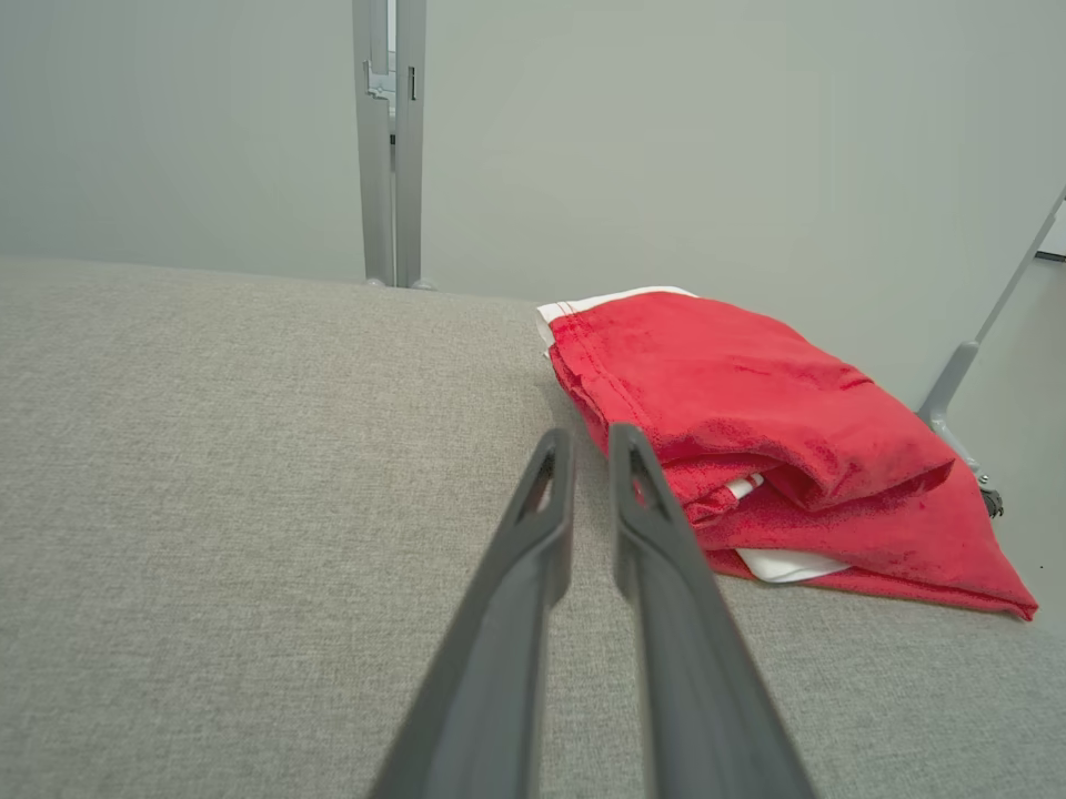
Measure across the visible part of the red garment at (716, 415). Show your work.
Actual size ≈ 23.9 cm
Edge pixels: (581, 311), (964, 606)
Size in the image = √((964 − 581)² + (606 − 311)²) = 483 px
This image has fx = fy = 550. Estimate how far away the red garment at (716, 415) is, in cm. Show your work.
Distance = focal length × actual size ÷ size in the image = 550 × 23.9 ÷ 483 = 27.2 cm
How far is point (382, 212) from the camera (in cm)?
70.1
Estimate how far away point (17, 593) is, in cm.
17.9
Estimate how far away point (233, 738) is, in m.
0.16
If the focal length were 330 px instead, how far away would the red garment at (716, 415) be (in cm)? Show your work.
Distance = focal length × actual size ÷ size in the image = 330 × 23.9 ÷ 483 = 16.3 cm
